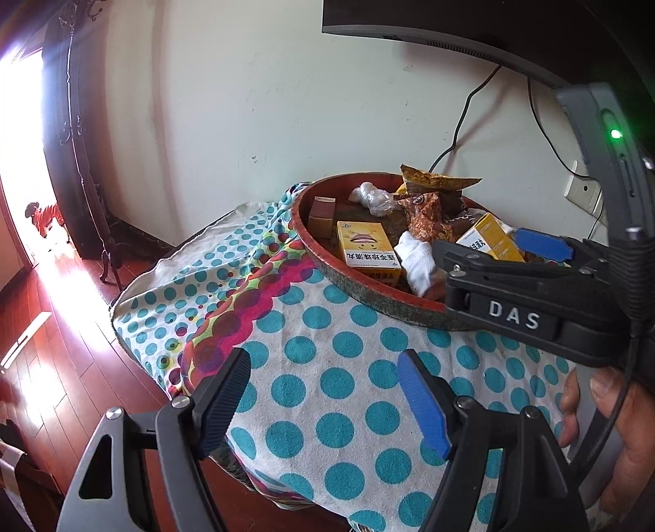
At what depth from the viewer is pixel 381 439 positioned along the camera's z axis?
14.0 cm

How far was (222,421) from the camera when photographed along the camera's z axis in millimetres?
75

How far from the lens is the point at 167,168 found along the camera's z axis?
0.812 m

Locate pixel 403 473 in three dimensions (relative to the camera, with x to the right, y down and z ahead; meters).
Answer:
(0.051, 0.122, 0.121)

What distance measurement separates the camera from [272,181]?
63.3 centimetres

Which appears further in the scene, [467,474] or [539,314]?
[539,314]

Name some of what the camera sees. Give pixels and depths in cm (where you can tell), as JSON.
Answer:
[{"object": "wooden floor", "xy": [49, 327]}, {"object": "polka-dot cloth", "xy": [328, 368], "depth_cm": 18.0}, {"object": "tray", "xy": [369, 294], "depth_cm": 21.0}]

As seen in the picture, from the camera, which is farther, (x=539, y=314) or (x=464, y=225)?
(x=464, y=225)

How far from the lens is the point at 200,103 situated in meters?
0.561

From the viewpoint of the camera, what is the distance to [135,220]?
4.098 ft

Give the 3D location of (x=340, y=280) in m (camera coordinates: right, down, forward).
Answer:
(0.015, -0.001, 0.220)

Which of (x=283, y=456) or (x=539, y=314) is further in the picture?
(x=283, y=456)

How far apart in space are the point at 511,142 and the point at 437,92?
0.167 m

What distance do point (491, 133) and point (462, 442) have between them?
504 millimetres

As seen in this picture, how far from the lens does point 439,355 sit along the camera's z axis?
19.1cm

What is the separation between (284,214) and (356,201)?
179mm

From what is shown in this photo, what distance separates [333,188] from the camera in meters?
0.381

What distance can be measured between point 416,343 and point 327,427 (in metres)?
0.102
